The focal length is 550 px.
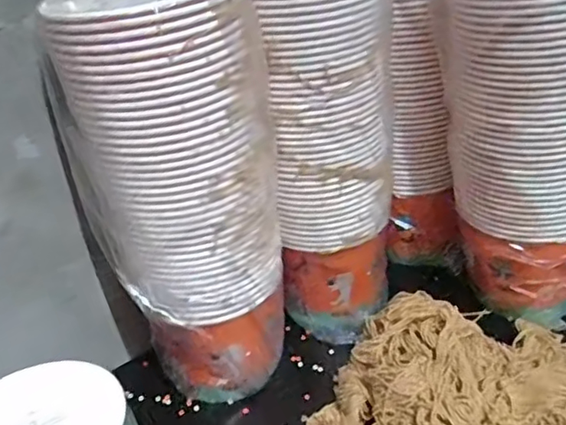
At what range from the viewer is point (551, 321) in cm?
67.8

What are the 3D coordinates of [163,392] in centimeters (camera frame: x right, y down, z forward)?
(-13.8, 20.7, 66.4)

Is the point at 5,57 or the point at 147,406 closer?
the point at 5,57

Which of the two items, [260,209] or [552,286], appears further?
[552,286]

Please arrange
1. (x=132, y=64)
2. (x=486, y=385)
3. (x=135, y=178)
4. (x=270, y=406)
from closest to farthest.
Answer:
1. (x=132, y=64)
2. (x=135, y=178)
3. (x=486, y=385)
4. (x=270, y=406)

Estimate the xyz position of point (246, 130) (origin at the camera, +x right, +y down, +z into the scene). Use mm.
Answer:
(-33, -73, 494)

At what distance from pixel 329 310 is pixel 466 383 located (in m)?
0.209

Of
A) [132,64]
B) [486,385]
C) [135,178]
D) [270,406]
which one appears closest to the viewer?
[132,64]

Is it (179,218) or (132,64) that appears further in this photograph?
(179,218)

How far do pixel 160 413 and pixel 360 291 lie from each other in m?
0.273

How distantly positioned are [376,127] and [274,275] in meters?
0.193

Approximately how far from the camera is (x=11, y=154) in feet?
1.851

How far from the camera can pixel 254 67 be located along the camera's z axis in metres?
0.497

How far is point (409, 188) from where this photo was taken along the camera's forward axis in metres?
0.722

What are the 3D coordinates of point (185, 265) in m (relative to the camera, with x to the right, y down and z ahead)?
(-0.090, 0.048, 0.523)

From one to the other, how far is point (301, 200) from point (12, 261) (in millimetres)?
319

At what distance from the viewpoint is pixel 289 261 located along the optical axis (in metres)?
0.690

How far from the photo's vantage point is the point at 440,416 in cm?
52.0

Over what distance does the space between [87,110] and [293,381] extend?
39.1cm

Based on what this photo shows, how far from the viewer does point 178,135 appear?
0.472m

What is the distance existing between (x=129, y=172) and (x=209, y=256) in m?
0.106

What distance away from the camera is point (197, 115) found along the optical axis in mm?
462

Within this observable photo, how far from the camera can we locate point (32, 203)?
0.598m
